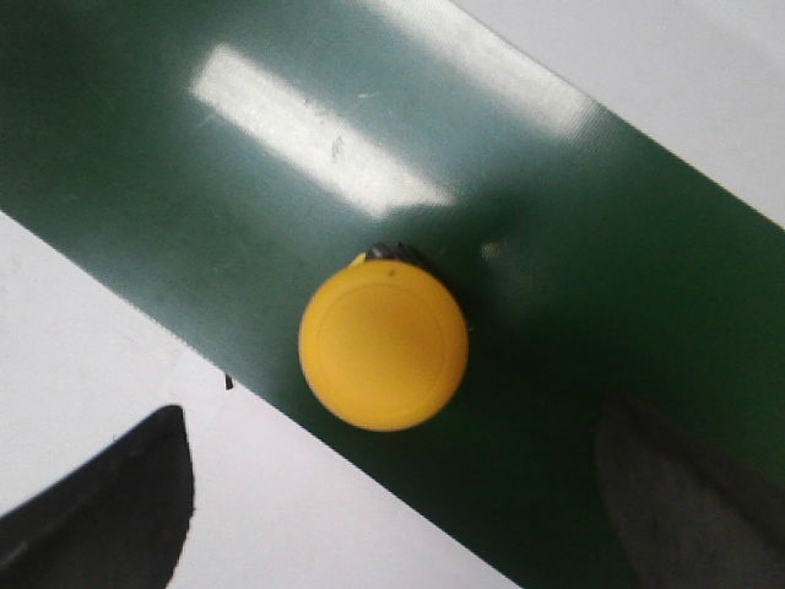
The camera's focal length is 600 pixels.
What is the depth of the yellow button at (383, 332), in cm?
11.6
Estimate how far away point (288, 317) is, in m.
0.212
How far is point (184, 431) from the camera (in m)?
0.111
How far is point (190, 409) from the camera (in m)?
0.293
